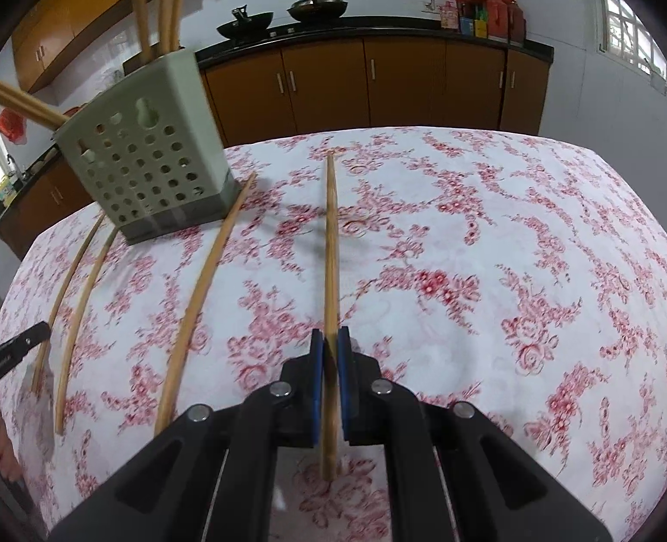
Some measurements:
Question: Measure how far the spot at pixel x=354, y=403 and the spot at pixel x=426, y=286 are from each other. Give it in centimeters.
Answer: roughly 9.0 cm

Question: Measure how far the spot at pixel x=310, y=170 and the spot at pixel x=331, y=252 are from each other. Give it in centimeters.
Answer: roughly 11.0 cm

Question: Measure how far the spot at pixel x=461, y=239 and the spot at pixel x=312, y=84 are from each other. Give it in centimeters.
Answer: roughly 121.1 cm

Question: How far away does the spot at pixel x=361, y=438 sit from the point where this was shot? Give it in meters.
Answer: 0.065 m, roughly.

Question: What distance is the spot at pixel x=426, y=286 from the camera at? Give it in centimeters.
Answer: Around 14.3 cm.

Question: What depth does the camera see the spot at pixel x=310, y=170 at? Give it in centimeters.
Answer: Approximately 23.4 cm.

